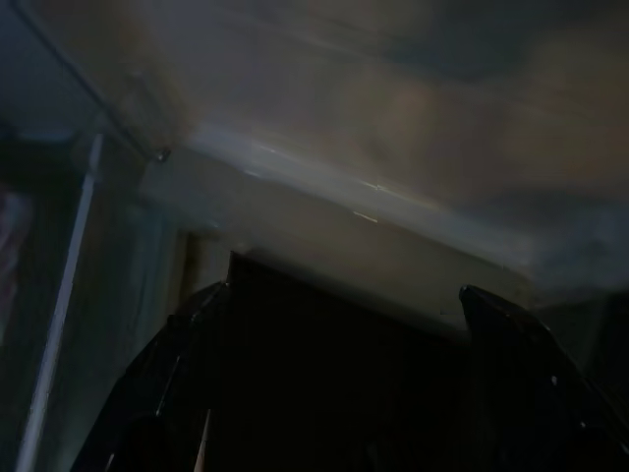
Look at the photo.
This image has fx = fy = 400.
Based on this photo, what's the distance between the spot at x=191, y=317 and the spot at x=166, y=419 in millimeters? Number only.
Answer:
25
Need the closer of the spot at x=191, y=317 and the spot at x=166, y=419 to the camera.
Answer:
spot at x=166, y=419
How far does the spot at x=507, y=311 sit from the spot at x=472, y=302 in millimeters? Number only.
Answer:
14
